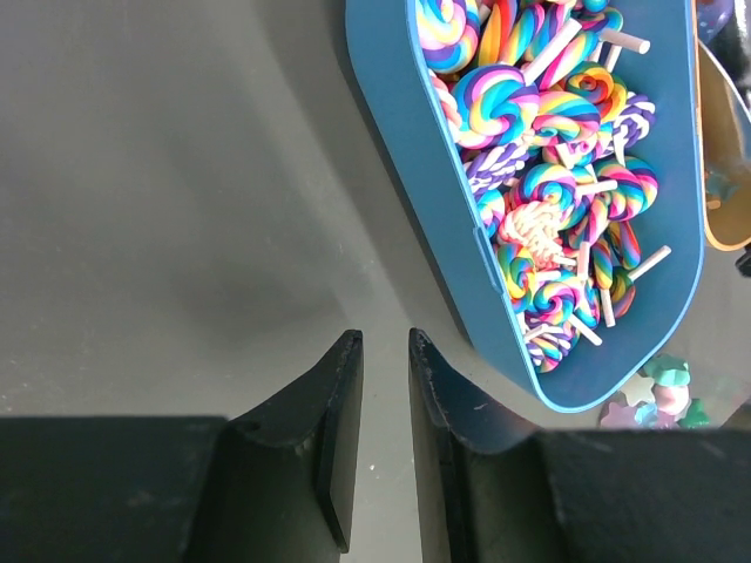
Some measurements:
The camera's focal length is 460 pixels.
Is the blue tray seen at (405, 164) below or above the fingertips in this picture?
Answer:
In the picture, the blue tray seen at (405, 164) is above the fingertips.
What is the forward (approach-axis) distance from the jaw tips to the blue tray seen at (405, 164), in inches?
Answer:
Estimated 1.5 inches.
